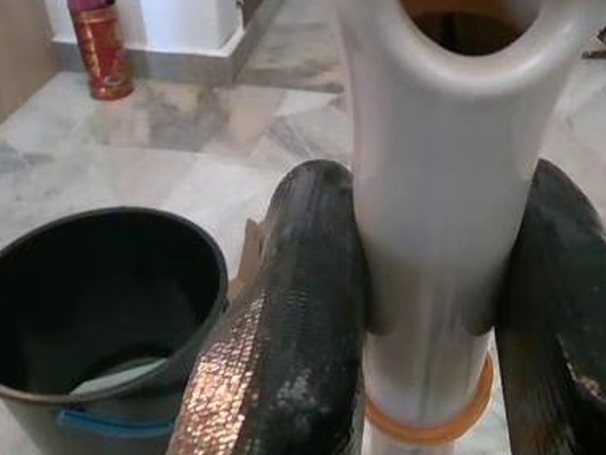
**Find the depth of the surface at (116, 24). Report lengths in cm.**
148.6 centimeters.

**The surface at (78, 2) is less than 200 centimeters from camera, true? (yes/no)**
Yes.

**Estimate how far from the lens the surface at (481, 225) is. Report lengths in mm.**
71 millimeters.

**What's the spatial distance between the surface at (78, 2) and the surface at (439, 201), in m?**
1.517 meters.

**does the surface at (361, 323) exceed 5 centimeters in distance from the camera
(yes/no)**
Yes.

